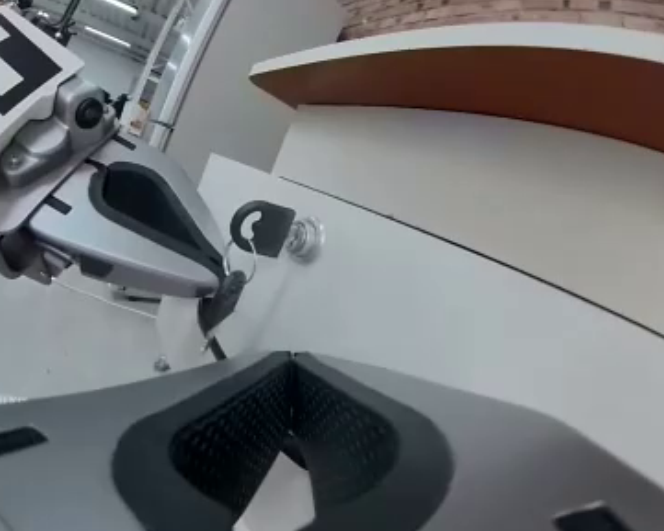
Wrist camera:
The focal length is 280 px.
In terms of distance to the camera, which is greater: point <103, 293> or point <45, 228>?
Point <103, 293>.
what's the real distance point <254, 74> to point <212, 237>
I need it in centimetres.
Roughly 18.0 centimetres.
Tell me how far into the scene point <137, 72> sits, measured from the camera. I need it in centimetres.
Roughly 453.6 centimetres.
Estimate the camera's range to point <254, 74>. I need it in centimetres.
Roughly 22.0 centimetres.
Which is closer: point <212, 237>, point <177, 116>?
Point <212, 237>.
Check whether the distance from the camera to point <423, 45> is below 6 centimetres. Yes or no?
No.
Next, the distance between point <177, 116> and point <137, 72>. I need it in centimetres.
Roughly 671.9 centimetres.
